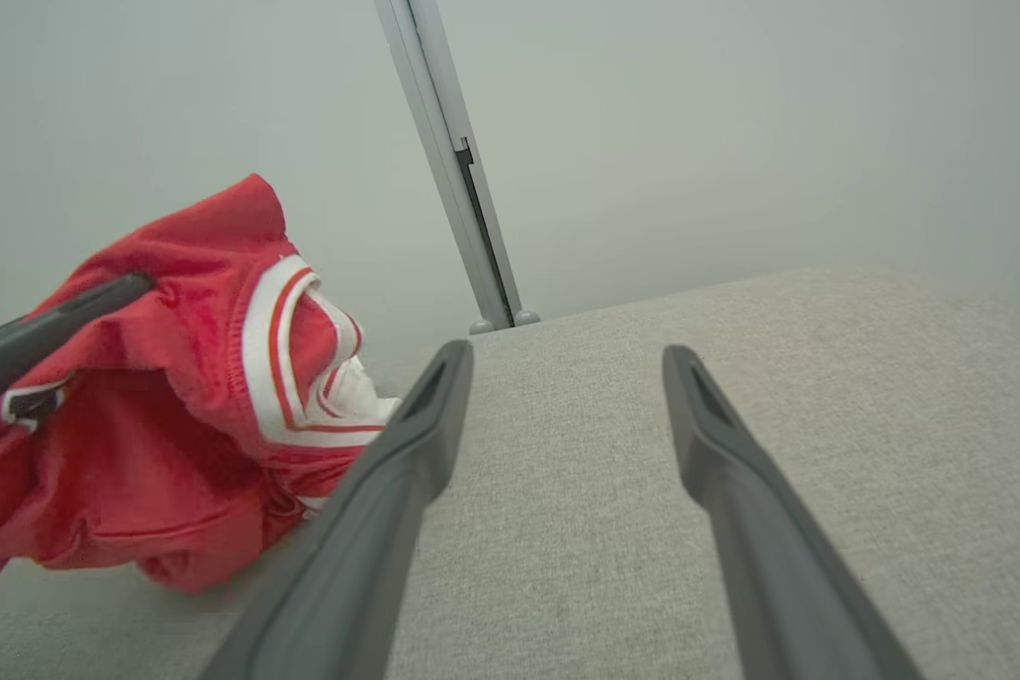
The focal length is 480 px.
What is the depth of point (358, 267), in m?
0.683
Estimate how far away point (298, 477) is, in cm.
22.8
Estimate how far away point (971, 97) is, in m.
0.574
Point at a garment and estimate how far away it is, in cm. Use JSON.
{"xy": [161, 426], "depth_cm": 19.7}
